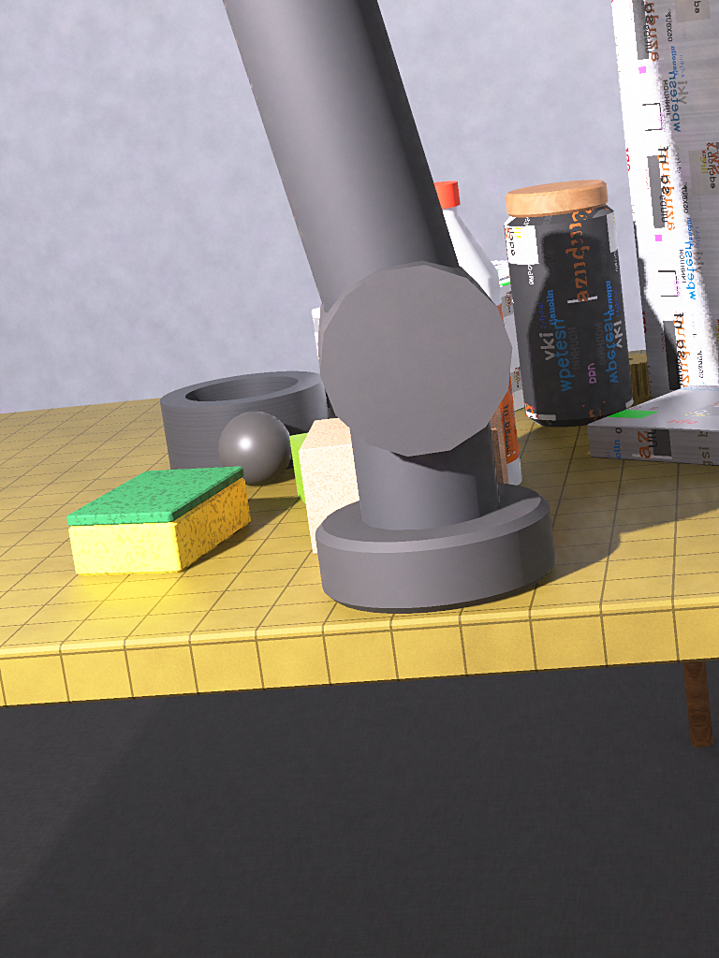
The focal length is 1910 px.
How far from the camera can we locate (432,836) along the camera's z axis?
88.11 inches

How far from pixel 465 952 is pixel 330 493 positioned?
106.1cm

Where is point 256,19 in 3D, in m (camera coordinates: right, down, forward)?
(-0.046, -0.206, 0.853)

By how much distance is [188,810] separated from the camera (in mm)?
2415

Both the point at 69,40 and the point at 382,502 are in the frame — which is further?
the point at 69,40

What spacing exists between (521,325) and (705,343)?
11.9 centimetres

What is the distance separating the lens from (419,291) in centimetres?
86.0

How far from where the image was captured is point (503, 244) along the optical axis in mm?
3951

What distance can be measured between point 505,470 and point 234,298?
3.131 metres

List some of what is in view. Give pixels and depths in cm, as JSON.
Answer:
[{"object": "jar", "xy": [567, 302], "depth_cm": 121.9}, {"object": "sponge", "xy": [158, 521], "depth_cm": 100.9}]

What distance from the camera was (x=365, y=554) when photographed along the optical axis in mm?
888

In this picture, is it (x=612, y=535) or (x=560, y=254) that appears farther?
(x=560, y=254)

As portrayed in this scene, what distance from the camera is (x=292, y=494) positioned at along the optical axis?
1.161m

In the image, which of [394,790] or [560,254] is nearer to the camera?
[560,254]

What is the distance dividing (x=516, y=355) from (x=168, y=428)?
9.72 inches

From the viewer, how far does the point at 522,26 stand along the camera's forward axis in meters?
3.830

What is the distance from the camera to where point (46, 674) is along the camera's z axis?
918 mm

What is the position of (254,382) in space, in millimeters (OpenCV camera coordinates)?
(-72, -66, 1306)
